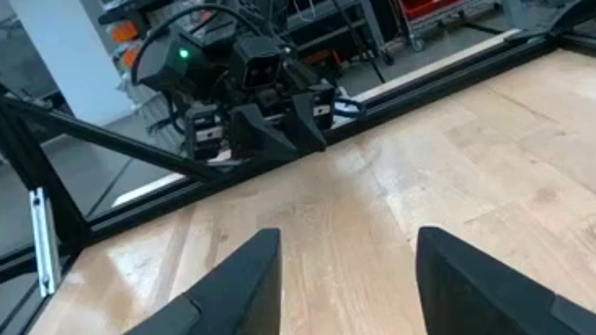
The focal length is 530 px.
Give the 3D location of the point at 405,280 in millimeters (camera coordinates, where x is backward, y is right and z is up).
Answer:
(-392, 80, -83)

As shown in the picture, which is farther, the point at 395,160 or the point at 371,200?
the point at 395,160

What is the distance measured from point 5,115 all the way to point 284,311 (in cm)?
47.9

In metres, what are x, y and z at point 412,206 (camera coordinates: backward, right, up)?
(-0.485, 0.104, -0.036)

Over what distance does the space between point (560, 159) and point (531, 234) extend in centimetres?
11.0

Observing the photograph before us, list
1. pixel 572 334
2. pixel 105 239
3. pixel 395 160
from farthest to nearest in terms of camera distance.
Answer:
1. pixel 105 239
2. pixel 395 160
3. pixel 572 334

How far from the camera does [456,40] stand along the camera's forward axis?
3427mm

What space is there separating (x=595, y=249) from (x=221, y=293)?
0.337 metres

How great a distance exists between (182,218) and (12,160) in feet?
0.770

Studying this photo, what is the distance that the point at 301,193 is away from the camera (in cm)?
61.6

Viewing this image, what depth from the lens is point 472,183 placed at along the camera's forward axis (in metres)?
0.478

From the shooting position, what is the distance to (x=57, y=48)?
4786 millimetres

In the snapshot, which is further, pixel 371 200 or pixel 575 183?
pixel 371 200

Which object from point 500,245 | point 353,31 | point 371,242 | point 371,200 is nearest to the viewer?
point 500,245

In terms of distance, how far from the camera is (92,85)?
491.7 cm

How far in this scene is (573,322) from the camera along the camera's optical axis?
6.5 cm

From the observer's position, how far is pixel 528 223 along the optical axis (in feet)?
1.290

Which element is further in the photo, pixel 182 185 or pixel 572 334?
pixel 182 185

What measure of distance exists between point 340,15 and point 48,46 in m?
2.858

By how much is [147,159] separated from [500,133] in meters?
0.442

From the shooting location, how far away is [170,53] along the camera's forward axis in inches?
22.32

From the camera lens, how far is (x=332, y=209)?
54.3 cm

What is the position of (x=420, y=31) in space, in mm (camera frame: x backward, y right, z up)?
(-3570, 832, 923)
